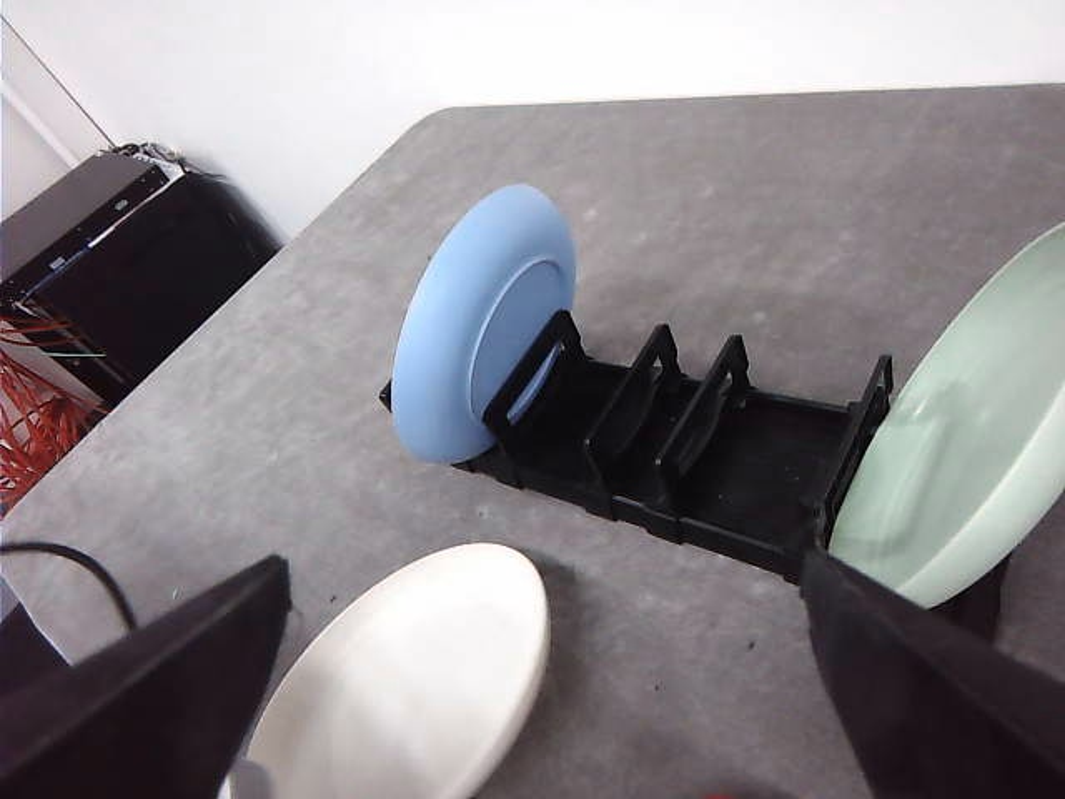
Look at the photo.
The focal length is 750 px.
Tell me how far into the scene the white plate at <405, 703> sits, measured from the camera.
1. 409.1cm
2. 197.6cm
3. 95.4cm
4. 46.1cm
4
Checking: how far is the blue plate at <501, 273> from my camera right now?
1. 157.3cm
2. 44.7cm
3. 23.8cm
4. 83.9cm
2
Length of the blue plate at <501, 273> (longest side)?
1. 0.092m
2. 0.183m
2
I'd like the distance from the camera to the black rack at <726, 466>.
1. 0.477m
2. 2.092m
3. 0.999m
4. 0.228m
1
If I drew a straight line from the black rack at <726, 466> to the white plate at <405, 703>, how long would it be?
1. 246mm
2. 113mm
1
